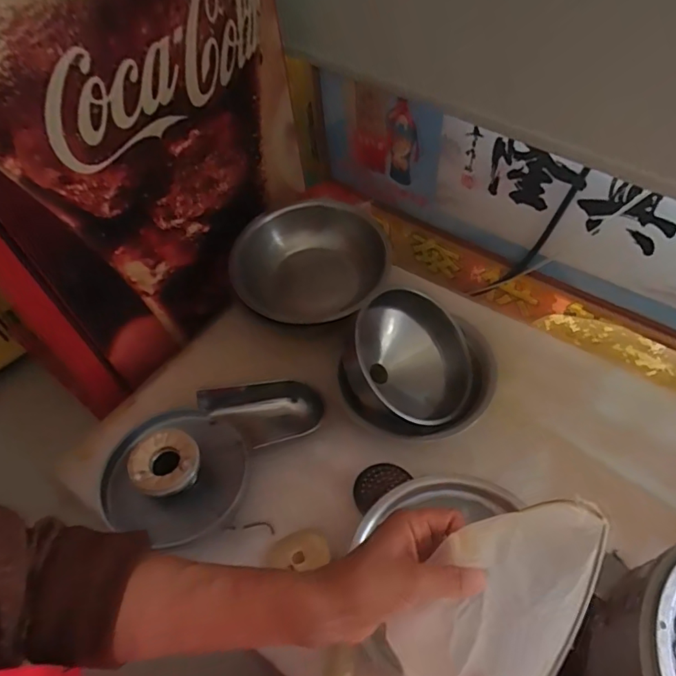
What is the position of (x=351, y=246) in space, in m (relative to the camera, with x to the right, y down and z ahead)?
(0.031, -0.187, 1.082)

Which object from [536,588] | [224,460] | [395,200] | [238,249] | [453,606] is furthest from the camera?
[395,200]

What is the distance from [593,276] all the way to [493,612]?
31.30 inches

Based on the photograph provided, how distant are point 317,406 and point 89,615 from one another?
63.4 centimetres

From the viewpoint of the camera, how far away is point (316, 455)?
0.997 meters

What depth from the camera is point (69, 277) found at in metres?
0.962

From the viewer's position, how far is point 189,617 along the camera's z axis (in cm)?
33.4

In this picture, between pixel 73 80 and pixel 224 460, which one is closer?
pixel 73 80

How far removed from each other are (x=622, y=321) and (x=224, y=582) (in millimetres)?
925

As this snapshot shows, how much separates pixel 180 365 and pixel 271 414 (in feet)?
0.829

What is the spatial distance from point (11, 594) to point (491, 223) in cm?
95.5

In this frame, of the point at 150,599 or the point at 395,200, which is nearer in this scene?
the point at 150,599

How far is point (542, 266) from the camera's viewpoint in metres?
1.011

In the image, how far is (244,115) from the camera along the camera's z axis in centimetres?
98.1

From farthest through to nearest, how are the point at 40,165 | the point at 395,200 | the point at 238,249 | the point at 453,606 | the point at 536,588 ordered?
1. the point at 395,200
2. the point at 238,249
3. the point at 40,165
4. the point at 453,606
5. the point at 536,588

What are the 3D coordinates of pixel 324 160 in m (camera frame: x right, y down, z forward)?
(-0.029, -0.432, 1.299)

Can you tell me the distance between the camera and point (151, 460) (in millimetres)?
840

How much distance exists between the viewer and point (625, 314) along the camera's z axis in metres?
0.976

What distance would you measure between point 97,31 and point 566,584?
2.750 ft

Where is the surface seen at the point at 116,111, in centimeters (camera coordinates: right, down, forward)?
(-32.6, -33.5, 81.1)

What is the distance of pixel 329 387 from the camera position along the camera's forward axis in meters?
0.987

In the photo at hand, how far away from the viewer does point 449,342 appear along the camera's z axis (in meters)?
0.940
